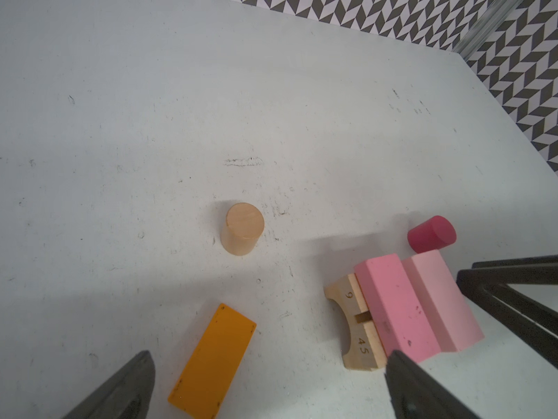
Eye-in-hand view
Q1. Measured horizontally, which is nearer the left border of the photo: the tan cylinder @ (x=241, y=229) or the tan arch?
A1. The tan cylinder

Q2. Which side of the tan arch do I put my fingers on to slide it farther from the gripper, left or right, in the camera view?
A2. Left

